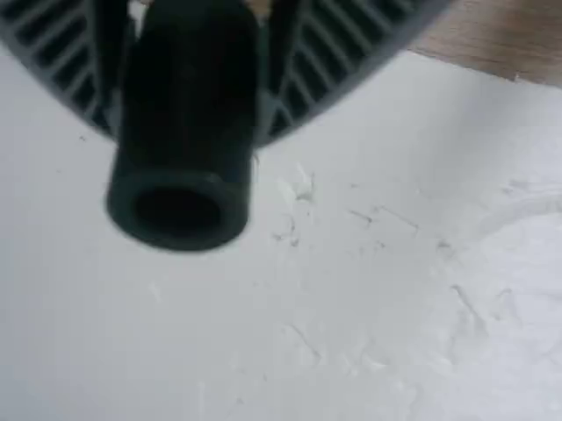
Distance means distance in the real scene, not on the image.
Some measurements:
* **point <456, 305> to point <183, 281> dist:** 15.7 centimeters
* **measured distance point <468, 344> to point <104, 170>:** 22.7 centimeters
* **point <183, 281> distance to camera:** 22.6 centimeters
* **spatial distance point <390, 75> to point <73, 346>:** 23.5 centimeters
* **point <73, 346> z distance from camera:** 23.5 centimeters
